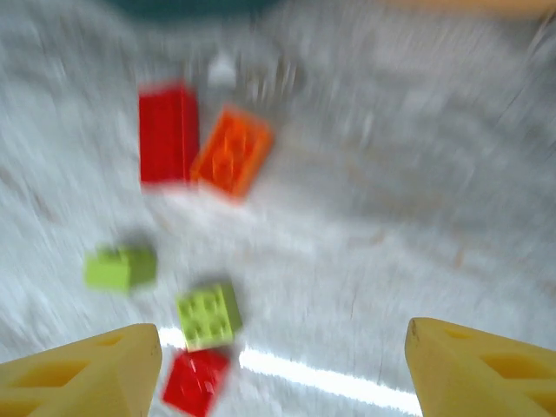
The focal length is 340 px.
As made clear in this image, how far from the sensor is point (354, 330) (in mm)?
206

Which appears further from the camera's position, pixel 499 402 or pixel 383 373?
pixel 383 373

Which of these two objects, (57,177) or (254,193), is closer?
(254,193)

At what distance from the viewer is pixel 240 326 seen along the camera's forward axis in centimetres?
21.6

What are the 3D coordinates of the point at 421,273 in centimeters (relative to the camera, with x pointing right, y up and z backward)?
(8.4, -3.8, -20.0)

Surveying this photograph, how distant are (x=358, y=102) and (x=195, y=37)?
12.2 cm

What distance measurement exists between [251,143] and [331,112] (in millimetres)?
56

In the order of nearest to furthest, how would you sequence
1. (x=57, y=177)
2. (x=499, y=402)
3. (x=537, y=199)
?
(x=499, y=402) < (x=537, y=199) < (x=57, y=177)

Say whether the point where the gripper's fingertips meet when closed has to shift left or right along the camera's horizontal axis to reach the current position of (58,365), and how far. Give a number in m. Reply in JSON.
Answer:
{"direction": "left", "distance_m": 0.048}

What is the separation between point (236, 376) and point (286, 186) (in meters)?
0.127

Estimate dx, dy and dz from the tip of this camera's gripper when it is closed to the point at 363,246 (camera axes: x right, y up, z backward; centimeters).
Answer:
(5.0, 1.3, -11.4)

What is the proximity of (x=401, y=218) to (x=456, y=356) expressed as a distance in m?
0.142

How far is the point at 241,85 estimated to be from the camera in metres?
0.227

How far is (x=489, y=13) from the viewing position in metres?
0.195

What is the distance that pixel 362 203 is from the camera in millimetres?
208

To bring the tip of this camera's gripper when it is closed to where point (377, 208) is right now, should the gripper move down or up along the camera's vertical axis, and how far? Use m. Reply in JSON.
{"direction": "up", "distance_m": 0.036}

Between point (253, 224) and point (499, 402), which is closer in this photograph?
point (499, 402)

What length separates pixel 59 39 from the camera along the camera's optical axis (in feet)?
0.845

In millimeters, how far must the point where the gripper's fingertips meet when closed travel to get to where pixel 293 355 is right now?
132

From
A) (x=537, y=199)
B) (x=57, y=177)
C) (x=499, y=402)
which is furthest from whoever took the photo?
(x=57, y=177)

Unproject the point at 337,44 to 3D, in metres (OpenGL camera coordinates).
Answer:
(0.037, 0.105, -0.216)

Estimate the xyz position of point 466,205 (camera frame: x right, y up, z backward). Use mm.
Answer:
(109, 2, -197)

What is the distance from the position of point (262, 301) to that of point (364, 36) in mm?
181

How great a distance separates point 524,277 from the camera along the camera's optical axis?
0.189m

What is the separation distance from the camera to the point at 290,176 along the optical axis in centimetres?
21.8

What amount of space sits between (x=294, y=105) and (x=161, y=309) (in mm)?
164

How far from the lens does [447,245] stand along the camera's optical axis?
0.649 ft
